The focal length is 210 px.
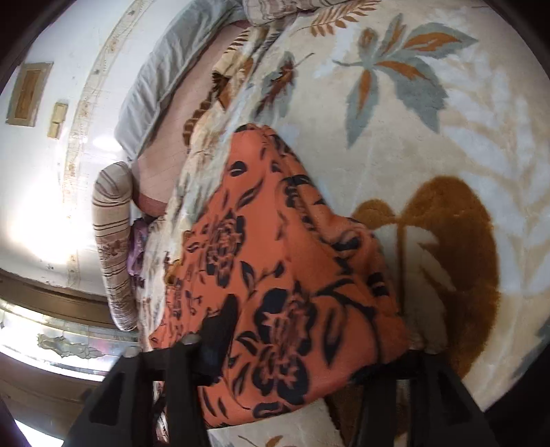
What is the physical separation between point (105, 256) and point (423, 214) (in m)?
0.820

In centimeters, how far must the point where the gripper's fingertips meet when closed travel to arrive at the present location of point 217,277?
9.0

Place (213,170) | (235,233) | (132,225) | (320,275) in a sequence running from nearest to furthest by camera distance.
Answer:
(320,275), (235,233), (213,170), (132,225)

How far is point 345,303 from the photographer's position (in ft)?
0.251

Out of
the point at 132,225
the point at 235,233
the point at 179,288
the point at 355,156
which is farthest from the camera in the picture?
the point at 132,225

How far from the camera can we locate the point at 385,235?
10.2cm

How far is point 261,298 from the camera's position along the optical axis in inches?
5.13

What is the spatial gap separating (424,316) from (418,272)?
0.022m

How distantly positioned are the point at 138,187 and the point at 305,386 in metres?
0.772

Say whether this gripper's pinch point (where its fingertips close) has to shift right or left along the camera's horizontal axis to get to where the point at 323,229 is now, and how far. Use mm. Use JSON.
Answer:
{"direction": "right", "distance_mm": 23}

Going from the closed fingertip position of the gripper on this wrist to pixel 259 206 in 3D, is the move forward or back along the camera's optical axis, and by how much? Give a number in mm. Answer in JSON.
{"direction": "forward", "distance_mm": 31}

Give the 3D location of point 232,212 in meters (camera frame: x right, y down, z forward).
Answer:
(-0.045, -0.029, 0.199)

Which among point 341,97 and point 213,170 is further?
point 213,170

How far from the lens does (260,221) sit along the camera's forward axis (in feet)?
0.507

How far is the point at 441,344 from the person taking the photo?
6.7 cm

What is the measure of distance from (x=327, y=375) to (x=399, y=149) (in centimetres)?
12.2

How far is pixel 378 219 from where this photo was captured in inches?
4.21

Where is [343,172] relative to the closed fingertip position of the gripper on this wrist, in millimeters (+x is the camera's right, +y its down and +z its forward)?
(42, -83, 3)

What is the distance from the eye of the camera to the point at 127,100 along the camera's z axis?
0.370 meters

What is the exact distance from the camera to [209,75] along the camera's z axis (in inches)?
16.70

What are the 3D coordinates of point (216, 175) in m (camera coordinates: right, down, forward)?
(-0.107, -0.113, 0.338)

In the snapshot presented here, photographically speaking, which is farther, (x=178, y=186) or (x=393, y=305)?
(x=178, y=186)

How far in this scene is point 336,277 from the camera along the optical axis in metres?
0.088

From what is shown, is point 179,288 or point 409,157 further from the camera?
point 179,288

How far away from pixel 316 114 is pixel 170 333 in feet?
1.254

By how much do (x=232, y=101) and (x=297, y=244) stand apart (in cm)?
42.4

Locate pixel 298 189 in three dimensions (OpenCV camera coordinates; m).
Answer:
(0.013, -0.035, 0.136)
